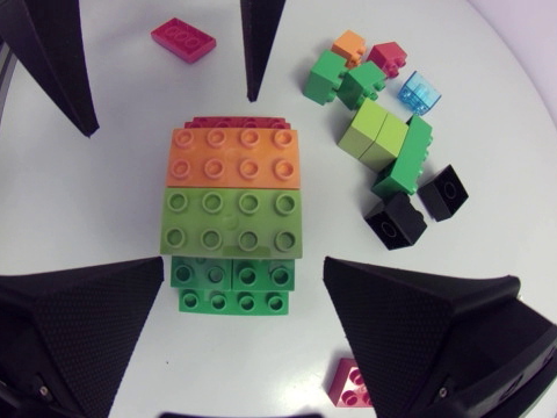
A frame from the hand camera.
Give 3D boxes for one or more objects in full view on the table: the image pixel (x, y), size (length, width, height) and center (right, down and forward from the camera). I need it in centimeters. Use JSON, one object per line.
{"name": "black toy brick", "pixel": [395, 221], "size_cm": [3.4, 2.2, 3.1], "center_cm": [7.8, 1.0, 16.7]}

